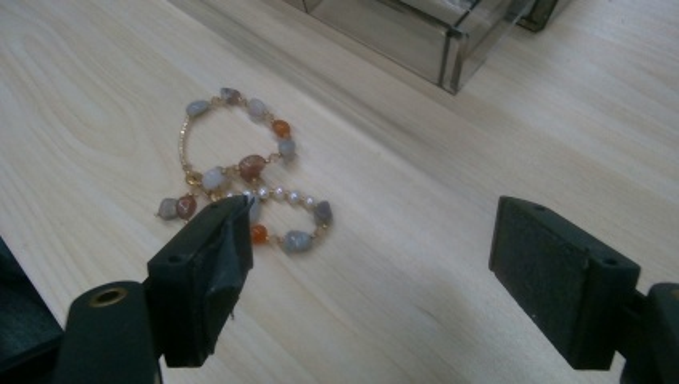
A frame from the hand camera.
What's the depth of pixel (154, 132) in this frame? 169 millimeters
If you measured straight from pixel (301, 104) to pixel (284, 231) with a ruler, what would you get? 65 millimeters
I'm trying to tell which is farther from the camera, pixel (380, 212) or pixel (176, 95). pixel (176, 95)
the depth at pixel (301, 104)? 169 millimeters
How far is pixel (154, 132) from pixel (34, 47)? 110 millimeters
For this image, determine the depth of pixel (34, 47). 204 millimeters
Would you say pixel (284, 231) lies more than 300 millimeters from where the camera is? no
